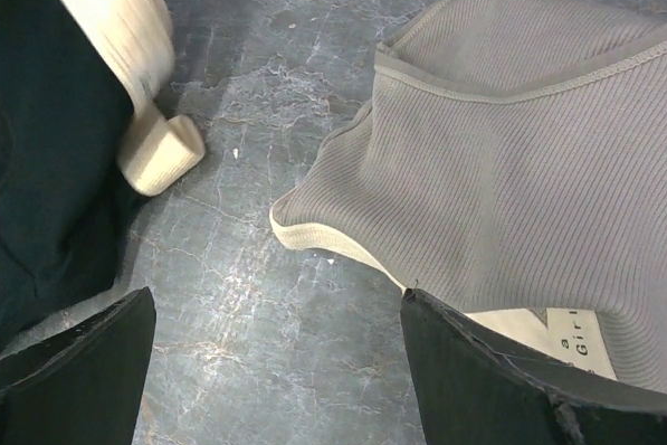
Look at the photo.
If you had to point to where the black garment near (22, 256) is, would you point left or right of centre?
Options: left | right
left
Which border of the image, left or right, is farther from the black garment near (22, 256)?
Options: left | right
right
